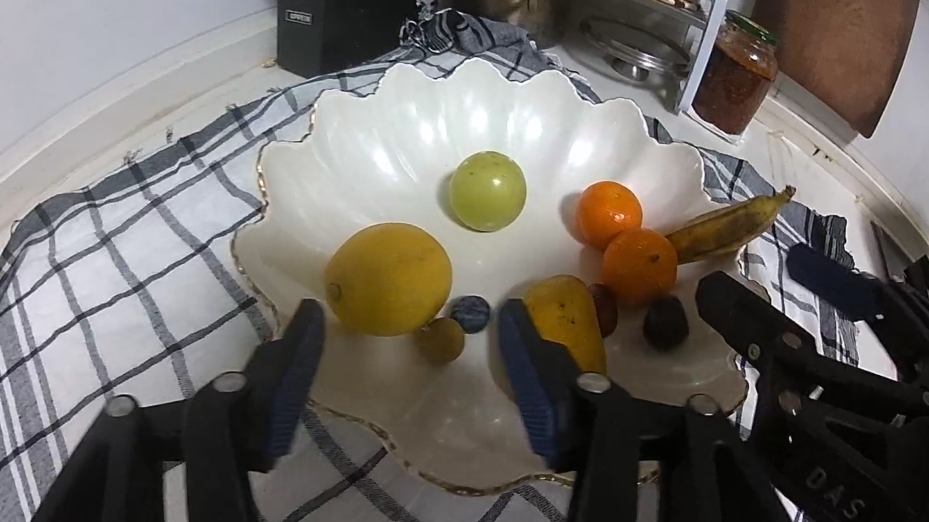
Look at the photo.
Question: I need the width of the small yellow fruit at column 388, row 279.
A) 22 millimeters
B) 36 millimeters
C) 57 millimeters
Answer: C) 57 millimeters

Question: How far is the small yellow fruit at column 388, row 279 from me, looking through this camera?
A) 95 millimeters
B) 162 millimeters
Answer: B) 162 millimeters

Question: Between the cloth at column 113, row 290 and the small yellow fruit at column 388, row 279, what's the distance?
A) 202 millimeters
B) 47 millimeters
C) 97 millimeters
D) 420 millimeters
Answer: A) 202 millimeters

